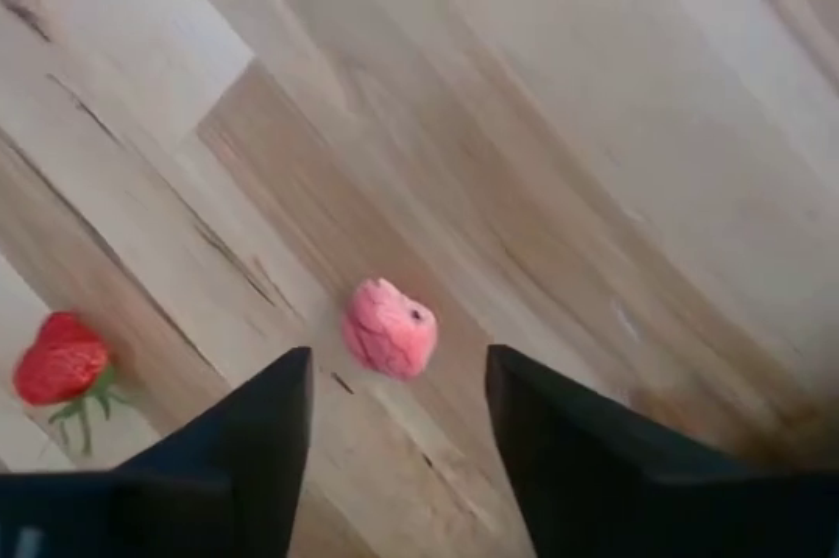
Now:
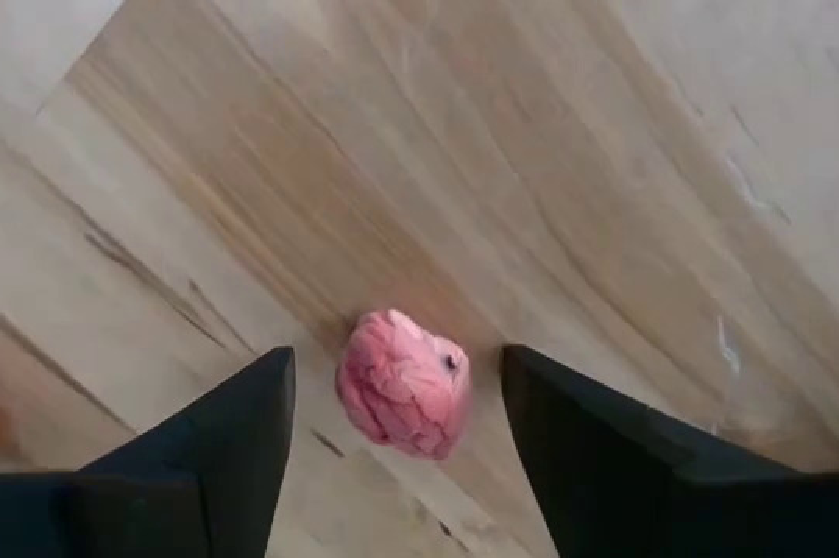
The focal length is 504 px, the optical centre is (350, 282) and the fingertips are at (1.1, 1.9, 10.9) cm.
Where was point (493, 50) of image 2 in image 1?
[447, 113]
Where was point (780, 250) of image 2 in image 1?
[655, 248]
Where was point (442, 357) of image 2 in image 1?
[410, 309]
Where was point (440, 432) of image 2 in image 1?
[404, 356]
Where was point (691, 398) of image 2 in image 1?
[606, 363]
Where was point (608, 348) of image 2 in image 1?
[537, 315]
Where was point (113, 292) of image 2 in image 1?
[208, 267]
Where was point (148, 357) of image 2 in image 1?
[227, 313]
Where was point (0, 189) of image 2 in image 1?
[149, 198]
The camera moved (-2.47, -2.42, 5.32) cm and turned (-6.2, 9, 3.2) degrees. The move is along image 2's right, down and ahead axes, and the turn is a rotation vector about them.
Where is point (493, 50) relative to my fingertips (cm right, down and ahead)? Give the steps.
In image 1: (447, 113)
Lens distortion: small
Without the rotation = (447, 113) rotated by (6.2, -9, -3.2) degrees = (358, 50)
Parallax in x = 358 - 493 = -135 px
Pixels from centre = 358 - 350 = 8 px
Depth = (focal length * move right - pixels from centre * move ahead) / parallax = (504 * (-2.47) - 8 * 5.32) / (-135) = (-1244.88 - 42.56) / (-135) = -1287.44 / (-135) = 9.5 cm
Right of the camera = (x - centre x) * depth / focal length = (493 - 350) * 9.5 / 504 = 2.7 cm
Down from the camera = (y - centre y) * depth / focal length = (50 - 282) * 9.5 / 504 = -4.4 cm
From the fingertips = (right, down, depth) - fingertips = (2.7, -4.4, 9.5) - (1.1, 1.9, 10.9) = (1.6, -6.3, -1.4) cm
Between the fingers? no
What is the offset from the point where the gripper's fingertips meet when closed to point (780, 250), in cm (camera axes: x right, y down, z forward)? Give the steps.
In image 1: (655, 248)
Lens distortion: small
Without the rotation = (655, 248) rotated by (6.2, -9, -3.2) degrees = (555, 183)
Parallax in x = 555 - 780 = -225 px
Pixels from centre = 555 - 350 = 205 px
Depth = (focal length * move right - pixels from centre * move ahead) / parallax = (504 * (-2.47) - 205 * 5.32) / (-225) = (-1244.88 - 1090.6) / (-225) = -2335.48 / (-225) = 10.4 cm
Right of the camera = (x - centre x) * depth / focal length = (780 - 350) * 10.4 / 504 = 8.9 cm
Down from the camera = (y - centre y) * depth / focal length = (250 - 282) * 10.4 / 504 = -0.7 cm
From the fingertips = (right, down, depth) - fingertips = (8.9, -0.7, 10.4) - (1.1, 1.9, 10.9) = (7.8, -2.6, -0.5) cm
Between the fingers? no
